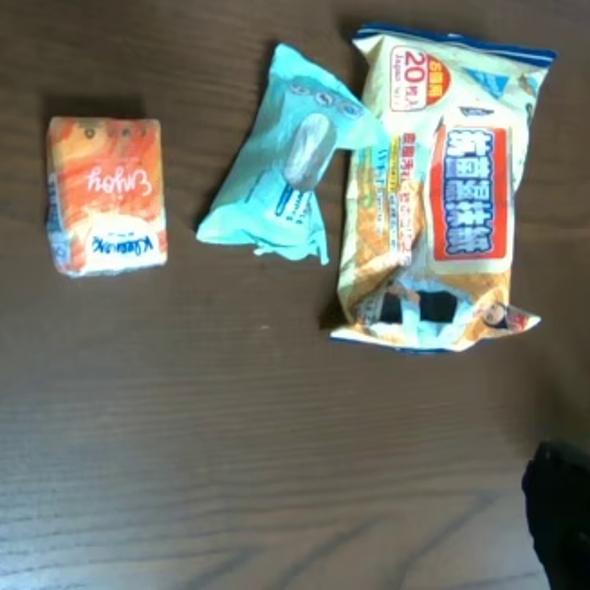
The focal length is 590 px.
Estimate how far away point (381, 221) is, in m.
0.356
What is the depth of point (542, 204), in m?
0.456
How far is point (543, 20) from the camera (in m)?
0.469
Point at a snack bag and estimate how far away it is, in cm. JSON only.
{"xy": [451, 85], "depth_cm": 33.8}
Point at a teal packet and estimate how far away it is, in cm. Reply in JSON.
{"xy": [314, 121], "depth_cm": 31.7}
